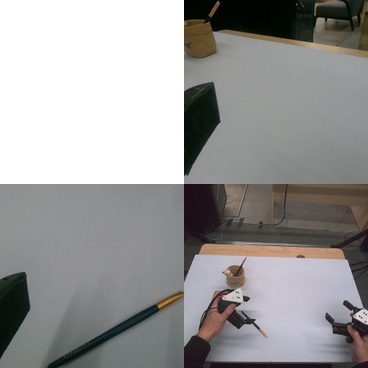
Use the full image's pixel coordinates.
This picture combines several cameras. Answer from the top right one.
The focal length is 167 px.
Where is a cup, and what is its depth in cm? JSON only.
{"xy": [197, 38], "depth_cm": 38.9}
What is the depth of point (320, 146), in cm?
18.6
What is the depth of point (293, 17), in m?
1.566
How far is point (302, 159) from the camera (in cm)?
17.3
